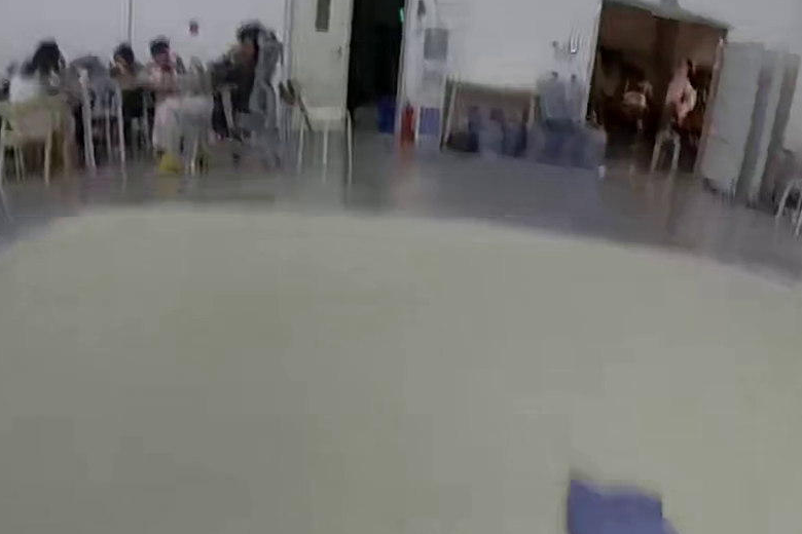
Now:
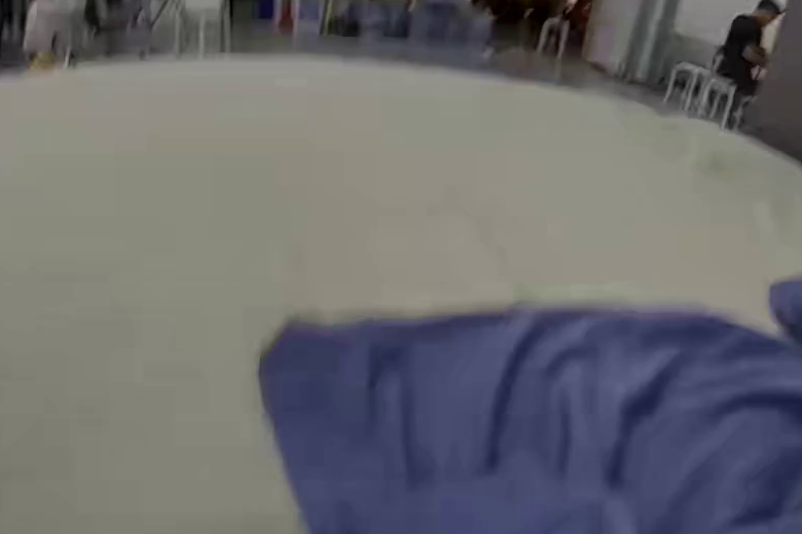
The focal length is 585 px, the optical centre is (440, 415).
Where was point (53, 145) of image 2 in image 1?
[175, 346]
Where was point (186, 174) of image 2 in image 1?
[313, 422]
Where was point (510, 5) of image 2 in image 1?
[623, 119]
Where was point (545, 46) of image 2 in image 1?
[658, 162]
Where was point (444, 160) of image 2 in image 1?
[576, 406]
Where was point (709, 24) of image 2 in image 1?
out of view
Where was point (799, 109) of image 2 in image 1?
out of view
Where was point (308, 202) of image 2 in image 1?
[439, 484]
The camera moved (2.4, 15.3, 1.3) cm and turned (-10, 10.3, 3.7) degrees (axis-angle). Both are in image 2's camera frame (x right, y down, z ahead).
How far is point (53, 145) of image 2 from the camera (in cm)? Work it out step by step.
Match in image 1: (175, 346)
Lens distortion: too large to triangulate
Depth ~ 53.8 cm
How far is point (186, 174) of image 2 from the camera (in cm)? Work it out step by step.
Match in image 1: (313, 422)
Lens distortion: too large to triangulate
Depth ~ 48.6 cm
